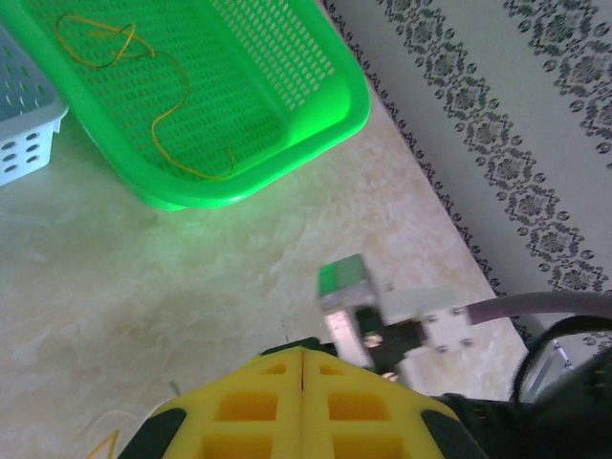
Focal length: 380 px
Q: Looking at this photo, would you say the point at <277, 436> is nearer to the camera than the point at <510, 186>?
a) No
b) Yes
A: b
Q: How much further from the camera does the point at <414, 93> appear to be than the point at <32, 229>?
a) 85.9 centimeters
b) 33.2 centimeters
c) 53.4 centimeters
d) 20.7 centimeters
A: b
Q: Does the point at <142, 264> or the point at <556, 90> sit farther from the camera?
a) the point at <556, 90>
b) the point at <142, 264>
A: a
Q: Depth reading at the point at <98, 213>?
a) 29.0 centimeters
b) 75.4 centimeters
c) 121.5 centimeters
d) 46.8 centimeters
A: a
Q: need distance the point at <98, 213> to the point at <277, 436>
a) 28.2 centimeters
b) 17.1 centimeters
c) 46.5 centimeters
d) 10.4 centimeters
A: a
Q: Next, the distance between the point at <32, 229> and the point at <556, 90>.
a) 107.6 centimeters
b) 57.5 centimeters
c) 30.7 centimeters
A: b
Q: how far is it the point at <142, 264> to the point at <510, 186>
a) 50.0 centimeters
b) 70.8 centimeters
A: a
